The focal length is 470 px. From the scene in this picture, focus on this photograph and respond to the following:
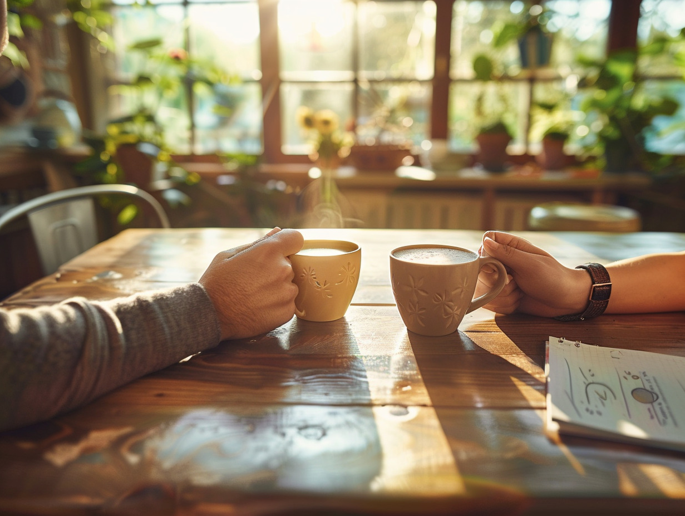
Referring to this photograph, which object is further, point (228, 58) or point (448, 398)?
point (228, 58)

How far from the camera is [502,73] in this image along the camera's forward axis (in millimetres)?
2677

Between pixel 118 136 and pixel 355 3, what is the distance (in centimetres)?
149

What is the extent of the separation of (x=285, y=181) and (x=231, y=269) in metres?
2.12

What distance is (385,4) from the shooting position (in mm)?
2646

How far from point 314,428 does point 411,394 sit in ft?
0.39

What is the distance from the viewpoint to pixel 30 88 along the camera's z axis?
234 centimetres

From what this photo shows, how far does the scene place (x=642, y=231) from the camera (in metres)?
2.64

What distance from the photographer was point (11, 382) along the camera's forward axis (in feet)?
1.44

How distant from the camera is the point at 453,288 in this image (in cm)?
60

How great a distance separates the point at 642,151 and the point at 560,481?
2616 millimetres

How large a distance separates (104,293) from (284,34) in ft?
7.65

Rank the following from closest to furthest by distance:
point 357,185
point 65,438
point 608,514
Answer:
point 608,514, point 65,438, point 357,185

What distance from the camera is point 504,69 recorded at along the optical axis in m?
2.67

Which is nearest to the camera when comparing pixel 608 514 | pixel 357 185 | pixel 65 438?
pixel 608 514

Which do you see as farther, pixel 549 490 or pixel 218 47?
pixel 218 47

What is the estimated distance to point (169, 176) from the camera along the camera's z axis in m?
2.58

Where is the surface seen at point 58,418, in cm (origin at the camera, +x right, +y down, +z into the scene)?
(-28, 16, 46)

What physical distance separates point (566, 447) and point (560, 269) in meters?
0.34

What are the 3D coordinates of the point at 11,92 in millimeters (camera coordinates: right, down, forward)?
(-1585, -792, 2234)

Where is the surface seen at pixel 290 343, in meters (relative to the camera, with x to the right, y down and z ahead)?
(-0.07, 0.12, 0.63)

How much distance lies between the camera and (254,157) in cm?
268
